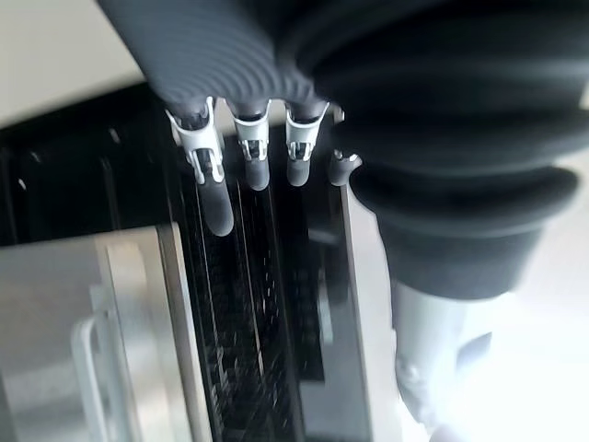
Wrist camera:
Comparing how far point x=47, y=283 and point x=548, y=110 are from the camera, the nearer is point x=548, y=110.
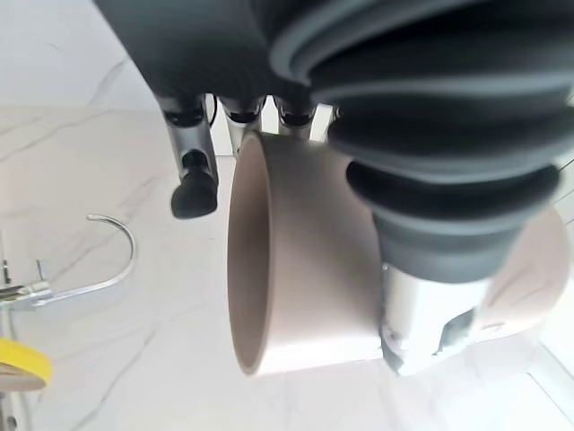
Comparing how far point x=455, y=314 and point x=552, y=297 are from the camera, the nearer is point x=455, y=314.
